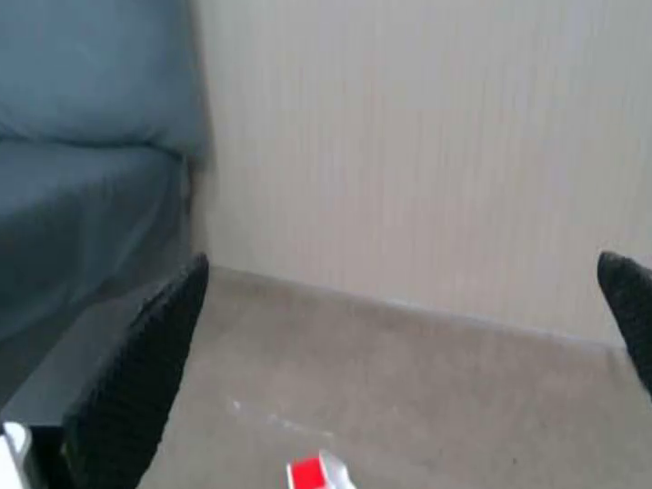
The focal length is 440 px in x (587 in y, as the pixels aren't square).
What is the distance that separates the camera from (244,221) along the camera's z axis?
1297 millimetres

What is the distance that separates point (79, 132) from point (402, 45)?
0.797 m

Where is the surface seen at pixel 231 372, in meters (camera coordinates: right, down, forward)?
(-0.201, 0.208, 0.972)

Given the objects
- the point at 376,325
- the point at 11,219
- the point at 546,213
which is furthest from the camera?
the point at 376,325

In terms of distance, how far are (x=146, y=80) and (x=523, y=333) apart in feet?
3.413

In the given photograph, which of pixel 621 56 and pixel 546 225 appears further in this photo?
pixel 546 225

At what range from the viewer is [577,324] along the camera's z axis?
103.4 centimetres

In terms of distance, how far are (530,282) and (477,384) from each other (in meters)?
0.266

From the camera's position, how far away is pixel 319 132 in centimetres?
113.4

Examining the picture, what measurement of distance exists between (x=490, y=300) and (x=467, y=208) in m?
0.193

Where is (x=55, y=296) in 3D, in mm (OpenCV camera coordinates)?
(-525, 78, 911)

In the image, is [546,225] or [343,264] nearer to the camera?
[546,225]

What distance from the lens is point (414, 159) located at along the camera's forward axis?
3.499 ft

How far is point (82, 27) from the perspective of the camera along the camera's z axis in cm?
110.7

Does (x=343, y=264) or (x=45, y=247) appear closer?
(x=45, y=247)

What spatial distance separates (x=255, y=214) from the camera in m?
1.277

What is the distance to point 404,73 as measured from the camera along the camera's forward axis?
1016 mm

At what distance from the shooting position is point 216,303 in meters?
1.197

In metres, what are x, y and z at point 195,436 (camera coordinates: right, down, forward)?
(-0.235, 0.264, 0.824)

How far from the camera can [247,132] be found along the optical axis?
1209 mm

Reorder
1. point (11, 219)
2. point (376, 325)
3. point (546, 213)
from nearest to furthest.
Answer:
1. point (11, 219)
2. point (546, 213)
3. point (376, 325)

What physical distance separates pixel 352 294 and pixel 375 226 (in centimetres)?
16.9

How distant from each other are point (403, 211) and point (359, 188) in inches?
4.73
